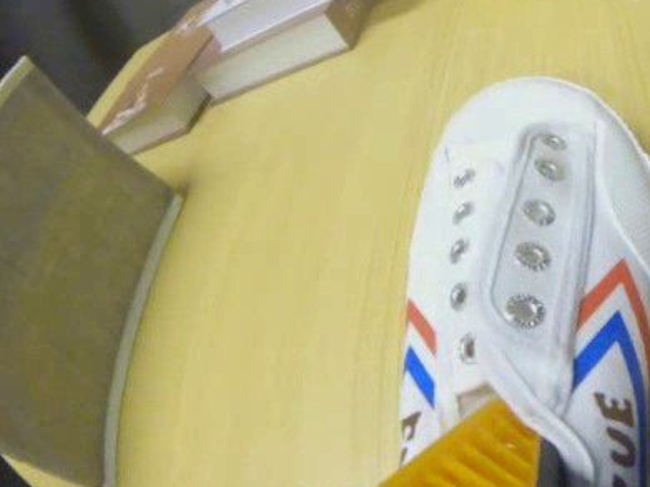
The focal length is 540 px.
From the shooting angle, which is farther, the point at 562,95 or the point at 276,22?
the point at 276,22

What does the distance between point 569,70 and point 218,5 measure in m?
0.351

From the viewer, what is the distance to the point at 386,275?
26.5 centimetres

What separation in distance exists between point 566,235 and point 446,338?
0.051m

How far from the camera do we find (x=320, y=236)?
317 millimetres

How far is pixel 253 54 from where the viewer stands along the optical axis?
1.522ft

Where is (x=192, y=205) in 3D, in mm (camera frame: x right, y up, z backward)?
(-113, 30, -442)

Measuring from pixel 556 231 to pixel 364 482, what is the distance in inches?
5.93

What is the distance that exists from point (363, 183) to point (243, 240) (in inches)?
3.93

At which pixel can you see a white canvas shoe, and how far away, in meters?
(529,248), 0.146 meters

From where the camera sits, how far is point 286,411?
26.5cm

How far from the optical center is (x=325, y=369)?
0.261 meters

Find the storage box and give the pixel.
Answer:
(22, 281)

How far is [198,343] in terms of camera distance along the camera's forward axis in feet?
1.127

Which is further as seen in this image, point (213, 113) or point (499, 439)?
point (213, 113)

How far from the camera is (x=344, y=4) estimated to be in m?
0.433

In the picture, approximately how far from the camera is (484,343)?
13.4cm

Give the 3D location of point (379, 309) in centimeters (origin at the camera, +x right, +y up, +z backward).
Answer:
(2.4, -3.5, -25.7)

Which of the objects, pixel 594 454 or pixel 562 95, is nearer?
pixel 594 454
